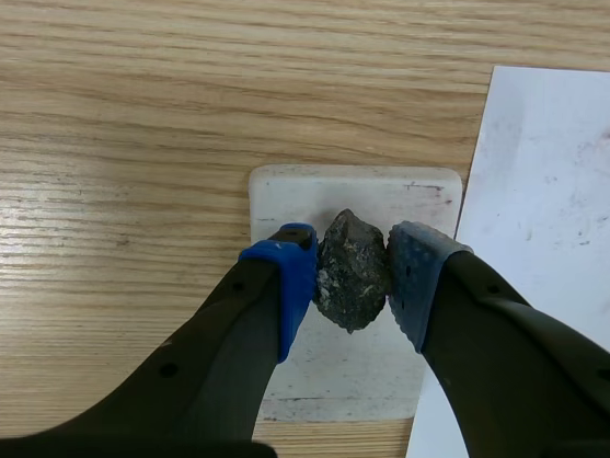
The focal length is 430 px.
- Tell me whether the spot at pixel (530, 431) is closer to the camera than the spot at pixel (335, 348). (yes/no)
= Yes.
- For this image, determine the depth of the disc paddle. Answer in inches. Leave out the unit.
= Not in the image.
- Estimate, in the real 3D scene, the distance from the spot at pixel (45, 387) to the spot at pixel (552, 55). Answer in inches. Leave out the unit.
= 8.0
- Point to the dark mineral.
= (346, 263)
